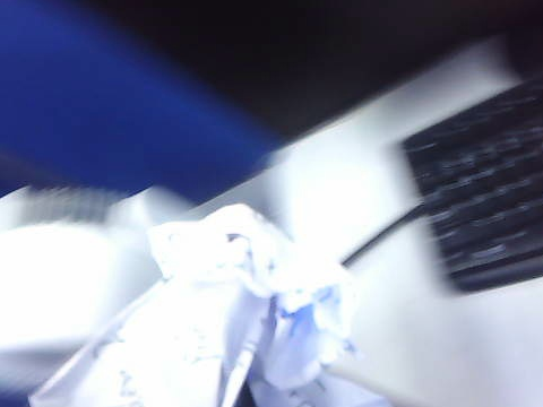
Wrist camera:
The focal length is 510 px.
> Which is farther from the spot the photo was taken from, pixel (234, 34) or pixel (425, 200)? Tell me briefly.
Of pixel (234, 34) and pixel (425, 200), the more remote from the camera is pixel (425, 200).
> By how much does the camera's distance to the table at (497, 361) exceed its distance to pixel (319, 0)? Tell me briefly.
From the camera, the table at (497, 361) is more distant than pixel (319, 0) by 10.6 cm.
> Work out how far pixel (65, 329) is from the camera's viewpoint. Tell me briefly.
The estimated depth of pixel (65, 329) from the camera is 41.3 cm.
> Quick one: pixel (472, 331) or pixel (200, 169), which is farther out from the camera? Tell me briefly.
Between pixel (200, 169) and pixel (472, 331), the one lying at greater depth is pixel (200, 169).
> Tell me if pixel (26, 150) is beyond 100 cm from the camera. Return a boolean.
false
